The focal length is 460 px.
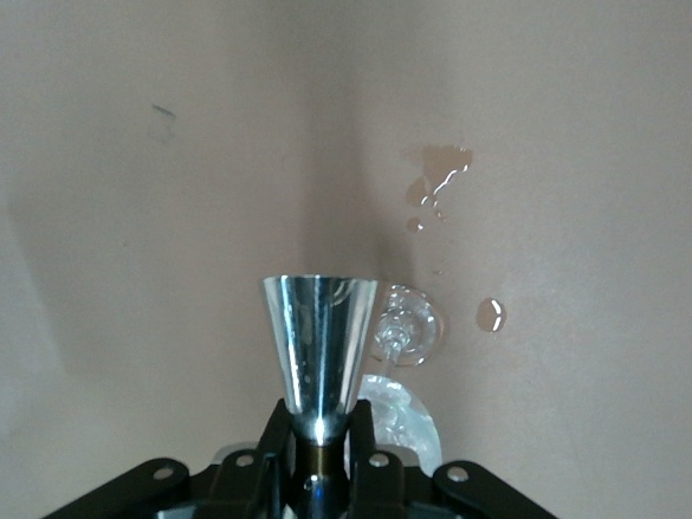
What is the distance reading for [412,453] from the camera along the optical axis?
124 millimetres

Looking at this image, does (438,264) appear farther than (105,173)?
No

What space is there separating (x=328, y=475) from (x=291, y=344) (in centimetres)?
3.9

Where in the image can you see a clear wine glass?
(405,326)

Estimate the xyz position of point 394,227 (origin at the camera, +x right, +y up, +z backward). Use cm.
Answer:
(3.5, 2.3, -32.8)

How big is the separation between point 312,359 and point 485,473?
0.05 meters

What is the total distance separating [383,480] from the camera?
0.11 metres

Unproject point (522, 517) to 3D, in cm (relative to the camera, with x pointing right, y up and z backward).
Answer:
(3.7, -5.4, -9.3)

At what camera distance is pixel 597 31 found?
10.32 inches

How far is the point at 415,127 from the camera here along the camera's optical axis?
0.30 meters

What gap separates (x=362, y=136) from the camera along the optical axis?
0.31 meters

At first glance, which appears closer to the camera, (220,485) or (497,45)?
(220,485)

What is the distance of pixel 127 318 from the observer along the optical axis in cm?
41.1

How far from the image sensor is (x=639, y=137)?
0.27m

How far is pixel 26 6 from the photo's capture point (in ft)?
1.10

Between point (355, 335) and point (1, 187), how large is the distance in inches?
15.97

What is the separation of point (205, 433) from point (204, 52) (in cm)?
33.4

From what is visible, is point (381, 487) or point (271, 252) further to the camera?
point (271, 252)

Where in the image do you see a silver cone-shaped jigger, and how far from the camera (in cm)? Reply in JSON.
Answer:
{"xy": [319, 344], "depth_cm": 12.8}
